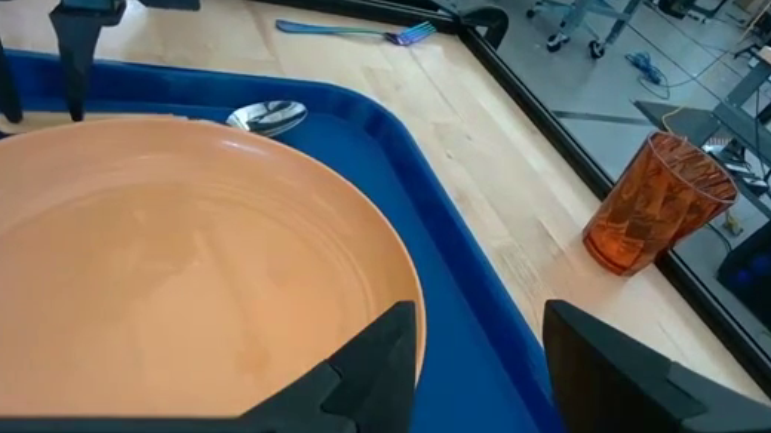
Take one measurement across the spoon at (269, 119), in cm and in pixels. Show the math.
Real span ≈ 5.6 cm
Edges: (227, 119), (303, 119)
Span in pixels = 303 - 227 = 76 px
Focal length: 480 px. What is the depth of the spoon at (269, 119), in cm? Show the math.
Distance = focal length * real span / span in pixels = 480 * 5.6 / 76 = 35.4 cm
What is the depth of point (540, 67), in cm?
319.0
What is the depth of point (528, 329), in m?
0.313
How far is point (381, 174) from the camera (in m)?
0.395
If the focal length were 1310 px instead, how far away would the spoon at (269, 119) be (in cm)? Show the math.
Distance = focal length * real span / span in pixels = 1310 * 5.6 / 76 = 96.5 cm
